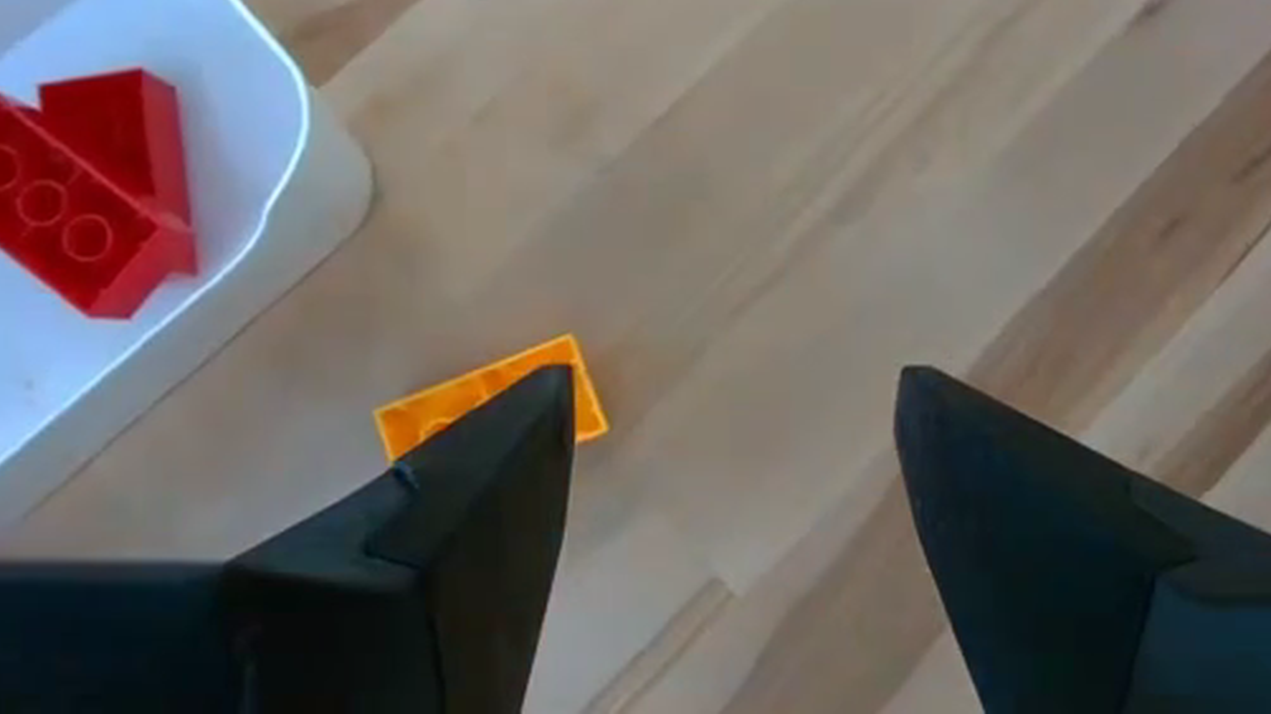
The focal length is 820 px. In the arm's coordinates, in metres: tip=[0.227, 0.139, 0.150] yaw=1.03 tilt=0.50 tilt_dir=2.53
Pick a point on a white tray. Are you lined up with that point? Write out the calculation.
White tray: pixel (11, 350)
Where the gripper would land: (689, 397)
Error right in the image ≈ -0.221 m
Error up in the image ≈ 0.015 m
Image right, in the arm's axes = (cos(yaw), sin(yaw)) = (cos(1.03), sin(1.03)) = (0.515, 0.857)
Image up, in the arm's axes = (-sin(yaw), cos(yaw)) = (-0.857, 0.515)
Move = error right × image right + error up × image up = -0.221 × (0.515, 0.857) + 0.015 × (-0.857, 0.515) = (-0.127, -0.182) m
Goal = tip + move = (0.227, 0.139) + (-0.127, -0.182) = (0.100, -0.043) m
Length of the move = √((-0.127)² + (-0.182)²) = 0.222 m
Lined up (within 0.02 m)? 0.222 ≥ 0.02, so no
